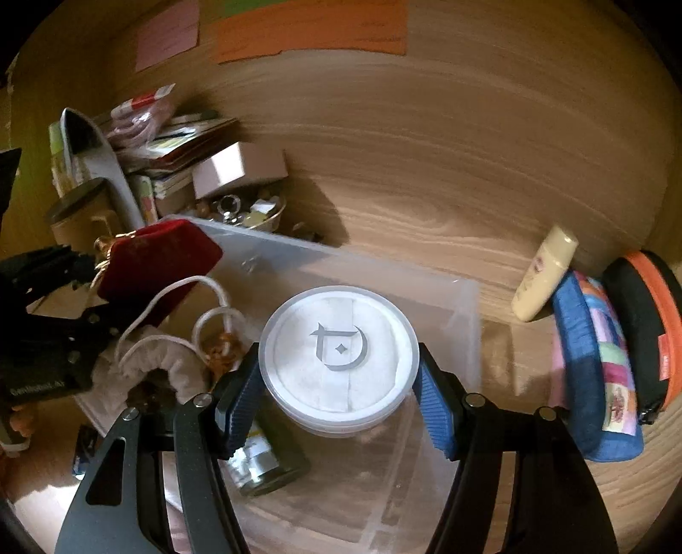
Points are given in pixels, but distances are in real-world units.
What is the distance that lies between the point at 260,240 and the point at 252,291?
0.212ft

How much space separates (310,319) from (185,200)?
218mm

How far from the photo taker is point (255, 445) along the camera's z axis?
0.332ft

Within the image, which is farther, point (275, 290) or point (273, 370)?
point (275, 290)

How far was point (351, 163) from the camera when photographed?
238mm

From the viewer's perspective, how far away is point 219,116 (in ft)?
0.793

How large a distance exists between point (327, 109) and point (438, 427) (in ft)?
0.833

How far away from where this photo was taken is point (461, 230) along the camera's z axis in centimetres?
23.9

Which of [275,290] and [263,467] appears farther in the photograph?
[275,290]

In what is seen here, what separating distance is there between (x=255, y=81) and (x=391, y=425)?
33.1cm

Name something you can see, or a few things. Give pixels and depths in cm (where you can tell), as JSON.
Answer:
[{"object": "cream tube", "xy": [546, 273], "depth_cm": 18.0}, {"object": "tabletop", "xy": [426, 205], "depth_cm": 23.8}, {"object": "pale drawstring bag", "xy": [171, 367], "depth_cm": 10.7}, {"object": "small glass bottle", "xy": [264, 465]}, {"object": "round white tub", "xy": [339, 354], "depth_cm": 9.9}, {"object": "patchwork case", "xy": [597, 367]}]

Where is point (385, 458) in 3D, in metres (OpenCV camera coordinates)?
(0.030, 0.109, 0.136)

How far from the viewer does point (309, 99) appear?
0.677 ft

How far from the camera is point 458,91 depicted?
0.159 m

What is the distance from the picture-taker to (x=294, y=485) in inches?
4.77

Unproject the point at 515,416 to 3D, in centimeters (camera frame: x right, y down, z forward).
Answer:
(6.0, 4.5, 6.5)

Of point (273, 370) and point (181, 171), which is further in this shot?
point (181, 171)

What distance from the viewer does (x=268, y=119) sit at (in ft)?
0.758
